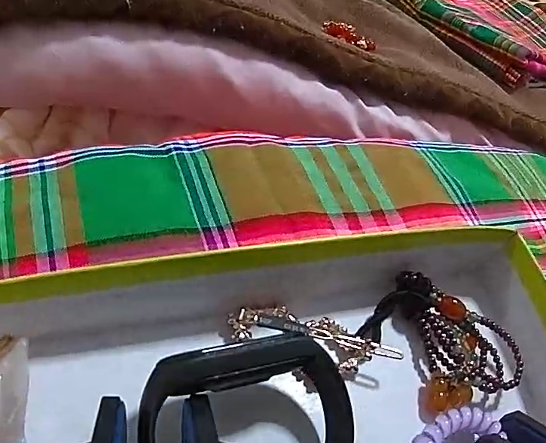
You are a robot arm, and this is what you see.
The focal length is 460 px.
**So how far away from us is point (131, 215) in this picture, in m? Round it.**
0.17 m

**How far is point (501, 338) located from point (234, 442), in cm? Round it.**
13 cm

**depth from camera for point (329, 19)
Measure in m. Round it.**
0.43 m

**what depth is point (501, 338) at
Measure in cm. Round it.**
19 cm

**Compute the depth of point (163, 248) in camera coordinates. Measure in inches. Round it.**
7 in

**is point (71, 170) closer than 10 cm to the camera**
no

